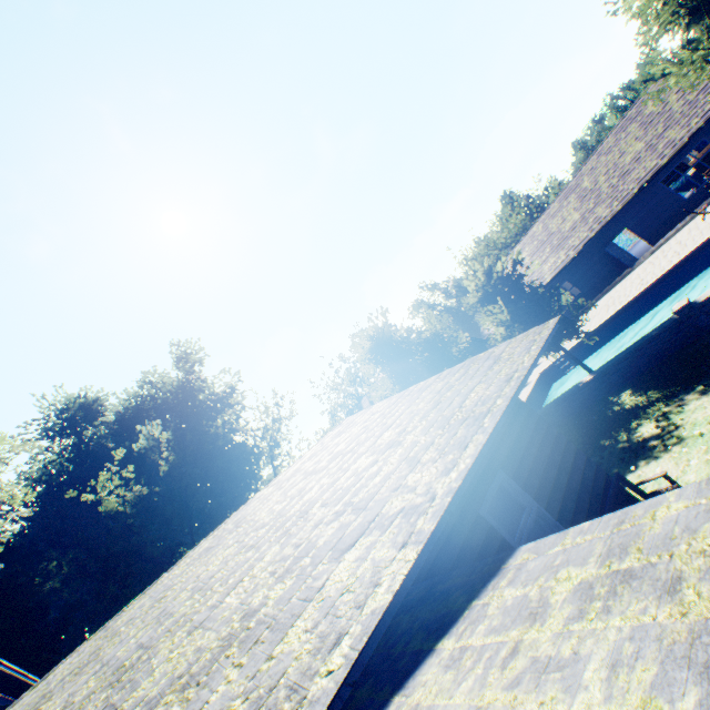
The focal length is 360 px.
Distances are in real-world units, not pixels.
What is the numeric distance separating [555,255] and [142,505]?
1500 inches

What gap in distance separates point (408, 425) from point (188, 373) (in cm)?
4635

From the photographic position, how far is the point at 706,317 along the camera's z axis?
956cm

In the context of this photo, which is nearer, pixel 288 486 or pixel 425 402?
pixel 425 402

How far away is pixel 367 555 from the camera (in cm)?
334

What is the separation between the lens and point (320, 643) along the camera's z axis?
8.62ft

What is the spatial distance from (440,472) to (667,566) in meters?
2.55

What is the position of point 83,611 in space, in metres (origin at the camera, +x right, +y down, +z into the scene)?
(-24.19, 22.90, 31.66)

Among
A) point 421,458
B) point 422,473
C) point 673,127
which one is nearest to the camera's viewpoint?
point 422,473

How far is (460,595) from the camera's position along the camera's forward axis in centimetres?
277

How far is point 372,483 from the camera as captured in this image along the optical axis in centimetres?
500

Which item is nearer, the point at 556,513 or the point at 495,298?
the point at 556,513

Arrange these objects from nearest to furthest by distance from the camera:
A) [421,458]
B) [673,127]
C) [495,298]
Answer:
1. [421,458]
2. [495,298]
3. [673,127]

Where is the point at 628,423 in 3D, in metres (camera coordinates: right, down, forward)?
(7.17, 1.79, 9.31)

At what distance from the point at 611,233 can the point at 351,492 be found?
30059 mm

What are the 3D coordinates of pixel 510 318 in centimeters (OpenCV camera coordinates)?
(560, -129, 1275)

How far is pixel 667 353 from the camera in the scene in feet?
34.2

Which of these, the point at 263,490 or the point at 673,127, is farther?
the point at 673,127

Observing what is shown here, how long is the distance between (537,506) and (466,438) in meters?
2.63

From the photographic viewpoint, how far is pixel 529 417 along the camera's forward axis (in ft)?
23.9

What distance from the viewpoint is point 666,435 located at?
25.4 ft

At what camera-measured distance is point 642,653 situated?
3.94 feet

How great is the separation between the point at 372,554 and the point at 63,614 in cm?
3976
